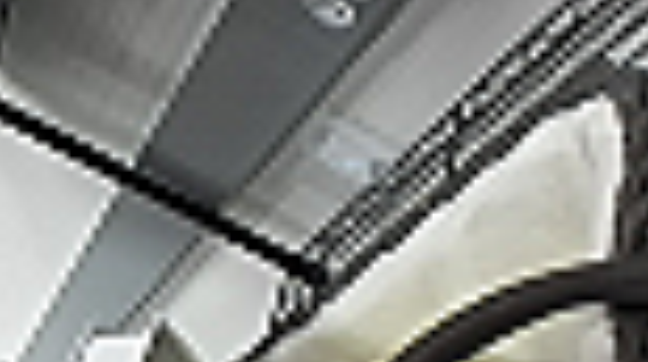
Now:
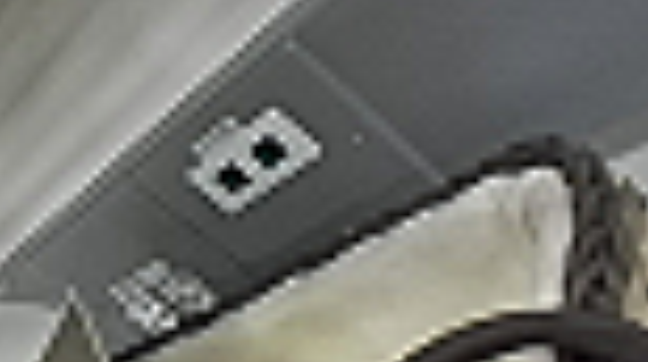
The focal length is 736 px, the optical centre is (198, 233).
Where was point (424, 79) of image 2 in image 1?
out of view
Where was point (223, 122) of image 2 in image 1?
out of view
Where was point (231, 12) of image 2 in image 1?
out of view
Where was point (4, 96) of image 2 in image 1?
out of view
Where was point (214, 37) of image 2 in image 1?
out of view
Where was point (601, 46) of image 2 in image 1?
out of view
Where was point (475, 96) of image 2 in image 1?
out of view
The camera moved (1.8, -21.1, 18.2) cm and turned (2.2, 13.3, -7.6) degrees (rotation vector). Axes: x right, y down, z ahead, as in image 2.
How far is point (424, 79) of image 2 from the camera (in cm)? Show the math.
In image 1: out of view, so can't triangulate
Depth ≈ 30.9 cm
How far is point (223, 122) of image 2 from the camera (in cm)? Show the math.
In image 1: out of view, so can't triangulate
Depth ≈ 34.5 cm
